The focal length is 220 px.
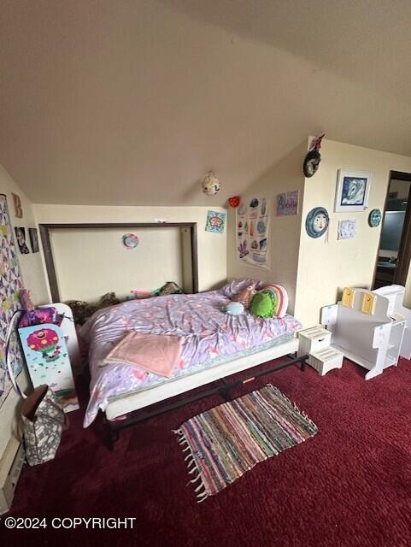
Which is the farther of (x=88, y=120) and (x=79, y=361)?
(x=79, y=361)

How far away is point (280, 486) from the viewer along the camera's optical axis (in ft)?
4.09

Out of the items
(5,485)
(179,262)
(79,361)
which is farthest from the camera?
(179,262)

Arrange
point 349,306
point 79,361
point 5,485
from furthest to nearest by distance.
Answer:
point 349,306 → point 79,361 → point 5,485

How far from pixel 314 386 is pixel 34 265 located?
9.46 ft

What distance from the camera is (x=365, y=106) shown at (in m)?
1.67

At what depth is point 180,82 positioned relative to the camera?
1322 millimetres

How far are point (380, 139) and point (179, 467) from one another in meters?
3.21

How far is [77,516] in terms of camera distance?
114cm

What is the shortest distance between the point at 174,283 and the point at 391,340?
2691mm

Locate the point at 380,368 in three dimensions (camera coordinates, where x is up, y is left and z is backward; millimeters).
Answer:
(-925, -1702, -2137)

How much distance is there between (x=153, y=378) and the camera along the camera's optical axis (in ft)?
4.92

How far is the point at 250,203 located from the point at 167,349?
1.95 metres

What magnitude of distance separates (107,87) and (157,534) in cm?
239

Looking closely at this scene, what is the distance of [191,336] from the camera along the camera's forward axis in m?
1.80

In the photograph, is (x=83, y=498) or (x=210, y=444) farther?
(x=210, y=444)

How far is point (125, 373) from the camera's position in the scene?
1413 mm

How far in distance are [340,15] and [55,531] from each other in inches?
110

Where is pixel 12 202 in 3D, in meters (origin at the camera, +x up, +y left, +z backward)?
(0.58, 1.58, -1.80)

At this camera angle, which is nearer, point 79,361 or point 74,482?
point 74,482

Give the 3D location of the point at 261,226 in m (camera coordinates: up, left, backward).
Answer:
(0.55, -0.65, -2.55)

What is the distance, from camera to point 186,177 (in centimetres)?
229

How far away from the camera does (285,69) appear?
1.30m
